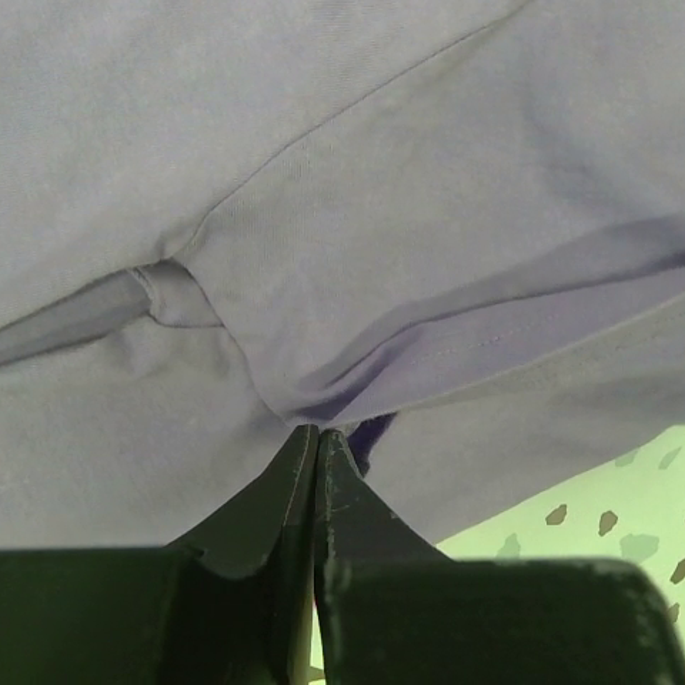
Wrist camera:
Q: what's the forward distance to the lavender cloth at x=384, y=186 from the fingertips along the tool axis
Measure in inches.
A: About 2.5 inches, forward only.
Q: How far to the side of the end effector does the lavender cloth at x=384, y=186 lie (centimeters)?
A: For the lavender cloth at x=384, y=186: 1.9 centimeters to the right.
